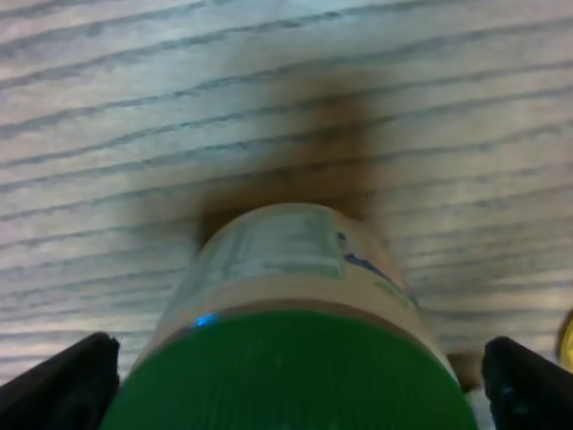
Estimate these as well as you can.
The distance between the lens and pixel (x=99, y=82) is 11.1 centimeters.
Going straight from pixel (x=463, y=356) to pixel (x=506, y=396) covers 5.8 centimeters.
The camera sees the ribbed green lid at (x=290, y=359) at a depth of 5.6 centimeters.
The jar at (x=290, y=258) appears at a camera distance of 8.0 centimeters.
